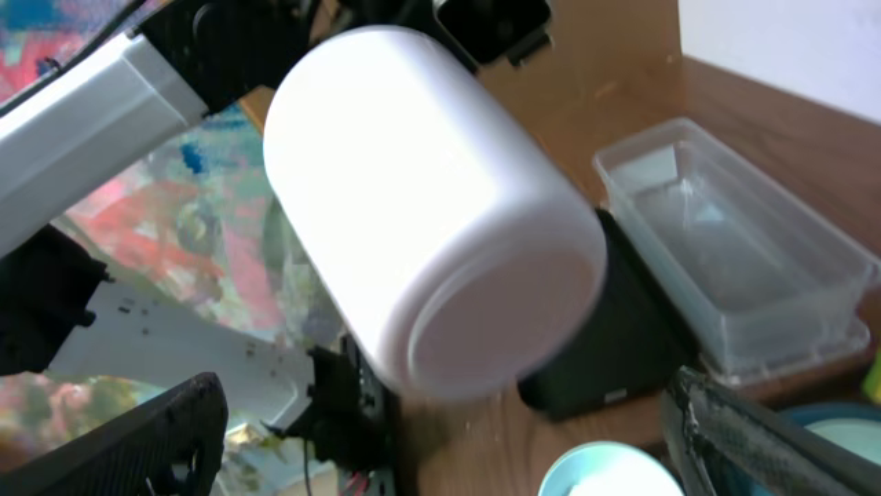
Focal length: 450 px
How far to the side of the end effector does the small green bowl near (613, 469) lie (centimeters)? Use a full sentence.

In the left-right direction, the small green bowl is displaced from the claw by 15.7cm to the right.

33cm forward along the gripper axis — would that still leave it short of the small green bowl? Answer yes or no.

no

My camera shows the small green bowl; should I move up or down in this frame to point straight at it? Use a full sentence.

Going by the hand-eye camera, the hand must shift toward the small green bowl down.

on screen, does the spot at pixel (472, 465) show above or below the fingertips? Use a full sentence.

In the photo, the spot at pixel (472, 465) is below the fingertips.

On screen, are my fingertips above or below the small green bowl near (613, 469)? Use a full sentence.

In the photo, the fingertips are above the small green bowl near (613, 469).

